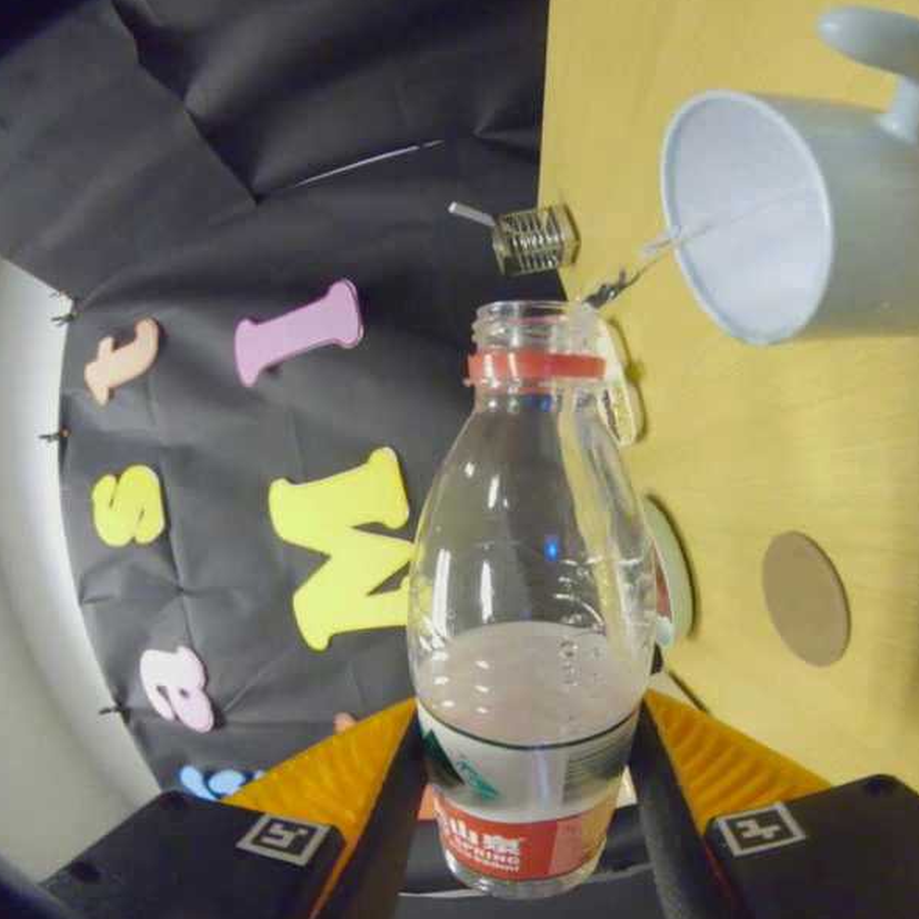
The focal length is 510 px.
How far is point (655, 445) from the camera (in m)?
0.61
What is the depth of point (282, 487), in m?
0.88
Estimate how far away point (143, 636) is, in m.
0.95
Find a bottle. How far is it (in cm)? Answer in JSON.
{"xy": [531, 562], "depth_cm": 9.8}
